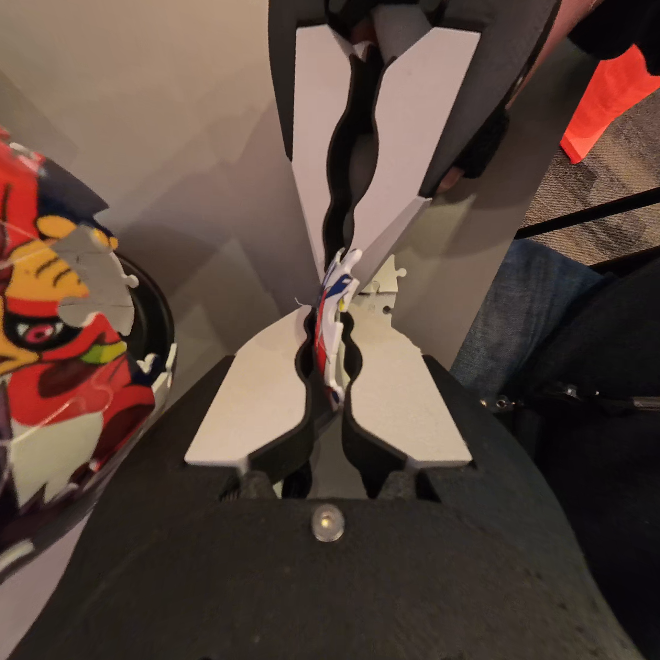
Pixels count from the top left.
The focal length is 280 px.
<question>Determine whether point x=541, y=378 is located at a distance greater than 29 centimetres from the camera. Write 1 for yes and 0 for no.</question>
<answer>0</answer>
